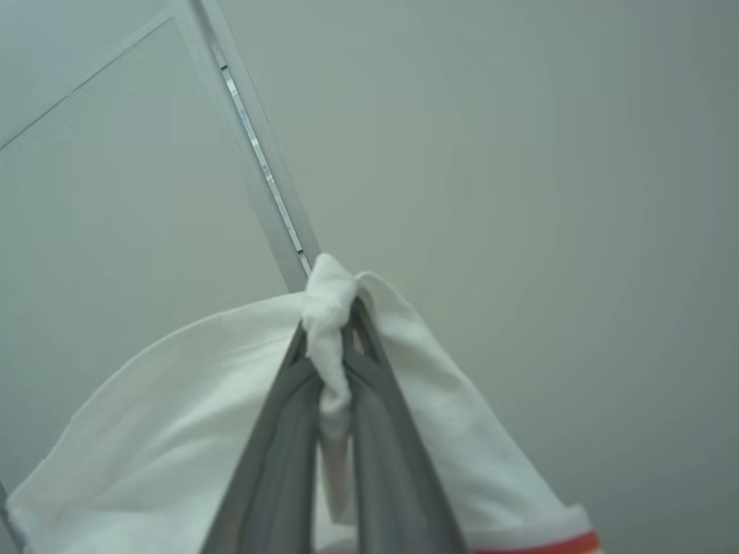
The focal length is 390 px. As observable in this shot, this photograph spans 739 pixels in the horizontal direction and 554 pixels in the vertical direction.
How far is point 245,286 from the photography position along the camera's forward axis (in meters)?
0.517

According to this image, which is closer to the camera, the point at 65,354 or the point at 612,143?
the point at 612,143

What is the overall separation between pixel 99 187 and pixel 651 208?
0.721m

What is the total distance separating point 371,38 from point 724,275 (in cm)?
49.3

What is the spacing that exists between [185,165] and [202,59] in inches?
5.65

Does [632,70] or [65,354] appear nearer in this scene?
[632,70]

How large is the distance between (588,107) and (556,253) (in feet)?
0.550

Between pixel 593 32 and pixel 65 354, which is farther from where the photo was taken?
pixel 65 354

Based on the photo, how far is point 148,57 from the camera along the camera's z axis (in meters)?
0.496

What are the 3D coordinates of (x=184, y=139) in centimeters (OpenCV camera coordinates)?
(-25.4, -19.1, 50.3)

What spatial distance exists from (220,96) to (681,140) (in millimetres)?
551

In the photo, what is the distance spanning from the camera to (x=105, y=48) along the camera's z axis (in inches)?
19.67

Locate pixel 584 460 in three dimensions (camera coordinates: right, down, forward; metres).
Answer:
(0.267, 0.230, 0.510)

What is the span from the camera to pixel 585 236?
1.559 ft

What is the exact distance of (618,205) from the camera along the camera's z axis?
1.545ft

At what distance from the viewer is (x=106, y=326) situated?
1.784 feet

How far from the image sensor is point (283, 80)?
484mm

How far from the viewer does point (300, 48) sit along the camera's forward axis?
1.572 ft

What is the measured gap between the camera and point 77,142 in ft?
1.698

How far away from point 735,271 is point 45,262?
0.922m

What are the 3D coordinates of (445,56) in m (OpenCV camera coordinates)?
(0.090, -0.261, 0.468)
